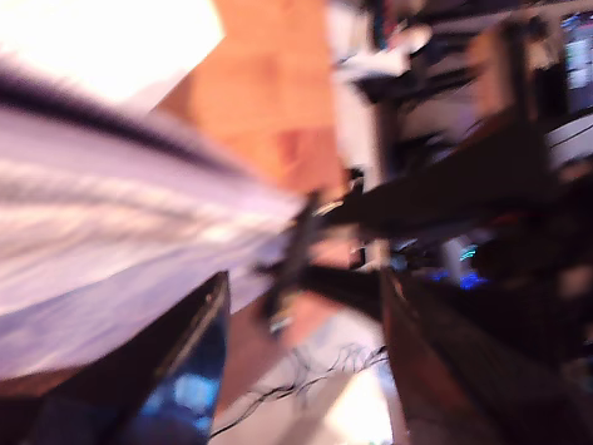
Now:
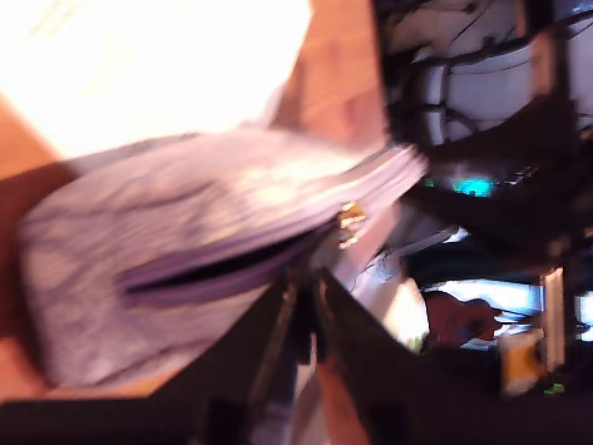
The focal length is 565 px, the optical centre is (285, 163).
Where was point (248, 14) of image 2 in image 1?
out of view
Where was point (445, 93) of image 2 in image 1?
hidden
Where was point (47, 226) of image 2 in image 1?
out of view
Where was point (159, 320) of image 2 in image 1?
out of view
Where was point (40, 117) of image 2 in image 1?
out of view
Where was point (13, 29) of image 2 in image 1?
out of view
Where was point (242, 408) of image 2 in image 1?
on the gripper
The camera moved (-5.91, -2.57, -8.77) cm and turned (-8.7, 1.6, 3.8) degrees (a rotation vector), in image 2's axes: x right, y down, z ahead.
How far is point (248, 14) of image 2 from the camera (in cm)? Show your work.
Same point in image 1: out of view, so can't triangulate
Depth ≈ 29.8 cm
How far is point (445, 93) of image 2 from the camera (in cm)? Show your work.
Same point in image 1: hidden, so can't triangulate
Depth ≈ 200.6 cm
